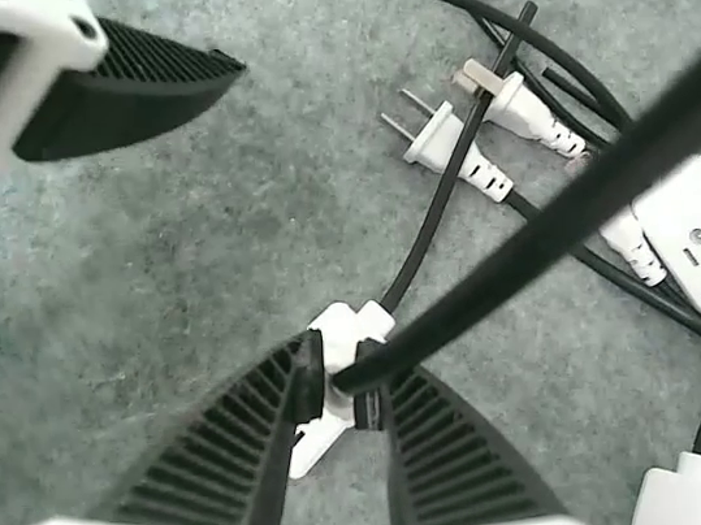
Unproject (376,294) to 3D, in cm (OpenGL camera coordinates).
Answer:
(0.9, -1.1, -19.8)

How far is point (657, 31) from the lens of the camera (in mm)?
224

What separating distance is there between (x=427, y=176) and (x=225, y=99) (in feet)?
0.245

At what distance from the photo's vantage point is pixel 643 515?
0.192 metres

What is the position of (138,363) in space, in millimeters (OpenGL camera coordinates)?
(-66, -31, -187)

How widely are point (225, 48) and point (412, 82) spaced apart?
6.7 centimetres

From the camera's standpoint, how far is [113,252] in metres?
0.191

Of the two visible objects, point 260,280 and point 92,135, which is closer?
point 92,135

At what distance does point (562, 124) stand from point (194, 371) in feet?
0.502

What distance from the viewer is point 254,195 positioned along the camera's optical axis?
199 mm

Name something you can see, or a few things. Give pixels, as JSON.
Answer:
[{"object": "white plug", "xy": [333, 364]}]

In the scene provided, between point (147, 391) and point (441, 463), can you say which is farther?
point (147, 391)

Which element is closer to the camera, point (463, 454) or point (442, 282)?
point (463, 454)

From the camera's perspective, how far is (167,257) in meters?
0.193

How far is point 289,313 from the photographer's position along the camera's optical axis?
0.194 metres

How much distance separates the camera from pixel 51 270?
18.8 centimetres

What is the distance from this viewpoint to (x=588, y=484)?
199mm

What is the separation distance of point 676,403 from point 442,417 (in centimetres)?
14.1
